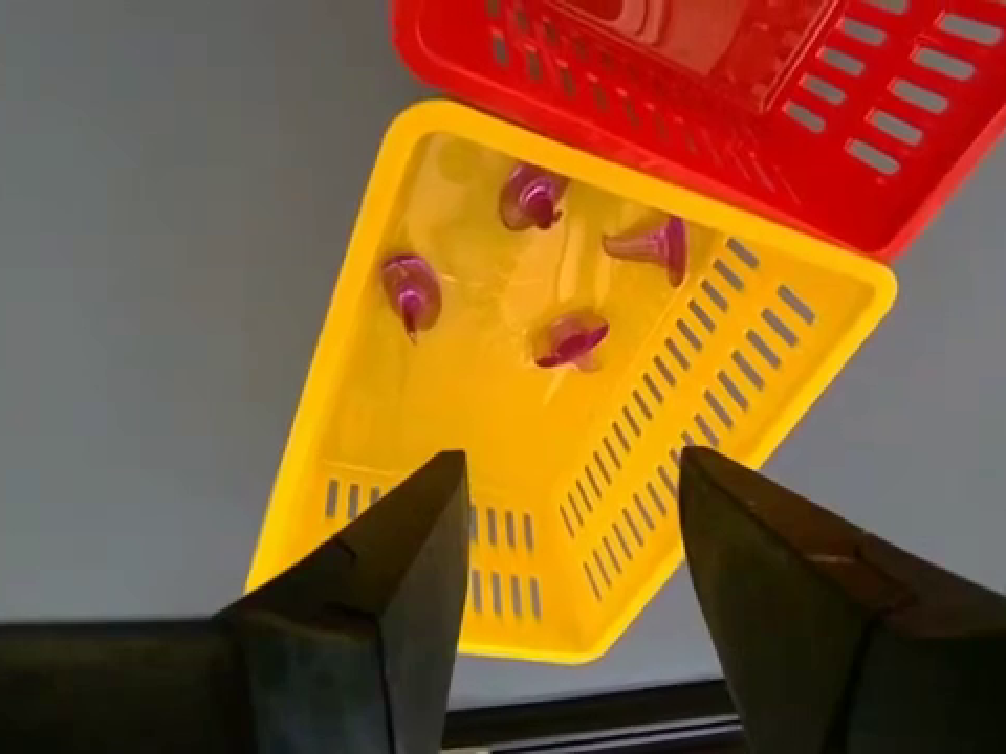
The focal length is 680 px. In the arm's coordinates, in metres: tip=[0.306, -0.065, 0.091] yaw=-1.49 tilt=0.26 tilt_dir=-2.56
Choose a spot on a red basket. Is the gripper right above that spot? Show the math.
Red basket: at (818, 107)
Going straight down, the gripper lands at: (503, 250)
Offset right in the image: about 0.075 m
Offset up in the image: about 0.039 m
Image right, in the arm's axes = (cos(yaw), sin(yaw)) = (cos(-1.49), sin(-1.49)) = (0.081, -0.997)
Image up, in the arm's axes = (-sin(yaw), cos(yaw)) = (0.997, 0.081)
Move = offset right * image right + offset up * image up = 0.075 * (0.081, -0.997) + 0.039 * (0.997, 0.081) = (0.045, -0.072) m
Target = tip + move = (0.306, -0.065) + (0.045, -0.072) = (0.351, -0.137) m
Length of the move = sqrt(0.045^2 + (-0.072)^2) = 0.085 m
Lined up (within 0.02 m)? 0.085 >= 0.02, so no
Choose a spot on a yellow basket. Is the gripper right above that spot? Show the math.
Yellow basket: at (726, 348)
Going straight down, the gripper lands at: (503, 250)
Offset right in the image: about 0.059 m
Offset up in the image: about -0.021 m
Image right, in the arm's axes = (cos(yaw), sin(yaw)) = (cos(-1.49), sin(-1.49)) = (0.081, -0.997)
Image up, in the arm's axes = (-sin(yaw), cos(yaw)) = (0.997, 0.081)
Move = offset right * image right + offset up * image up = 0.059 * (0.081, -0.997) + (-0.021) * (0.997, 0.081) = (-0.016, -0.061) m
Target = tip + move = (0.306, -0.065) + (-0.016, -0.061) = (0.290, -0.126) m
Length of the move = sqrt((-0.016)^2 + (-0.061)^2) = 0.063 m
Lined up (within 0.02 m)? 0.063 >= 0.02, so no
